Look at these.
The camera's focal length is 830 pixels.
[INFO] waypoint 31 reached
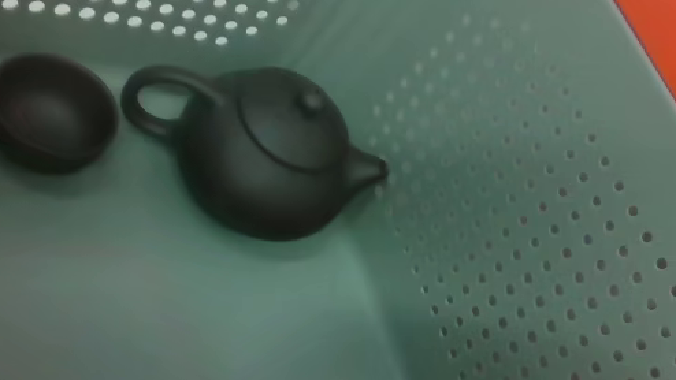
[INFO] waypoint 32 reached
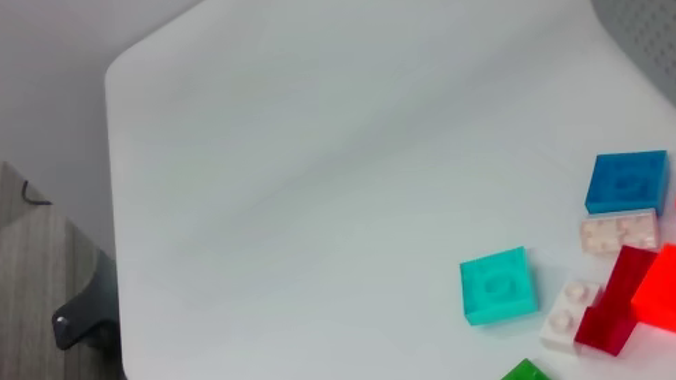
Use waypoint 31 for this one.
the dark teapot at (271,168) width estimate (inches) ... 3
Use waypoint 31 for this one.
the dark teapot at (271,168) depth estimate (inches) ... 13
